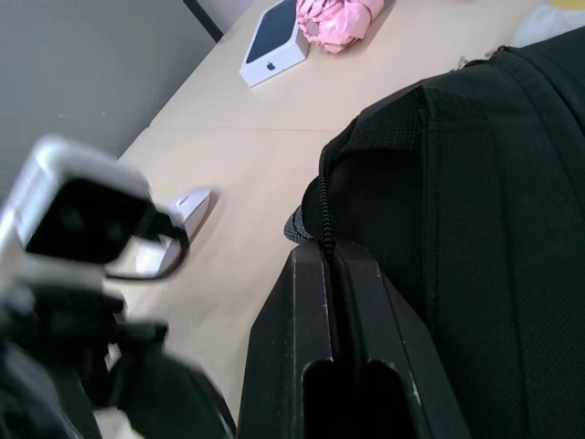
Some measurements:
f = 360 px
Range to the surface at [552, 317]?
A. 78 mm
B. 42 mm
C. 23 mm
A
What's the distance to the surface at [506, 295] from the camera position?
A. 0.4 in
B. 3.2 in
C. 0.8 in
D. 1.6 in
B
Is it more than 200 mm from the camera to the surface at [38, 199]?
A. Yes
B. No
B
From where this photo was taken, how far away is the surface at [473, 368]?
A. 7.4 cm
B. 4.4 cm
A
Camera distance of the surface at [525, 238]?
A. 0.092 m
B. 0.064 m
A
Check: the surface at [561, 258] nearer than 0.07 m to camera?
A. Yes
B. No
B
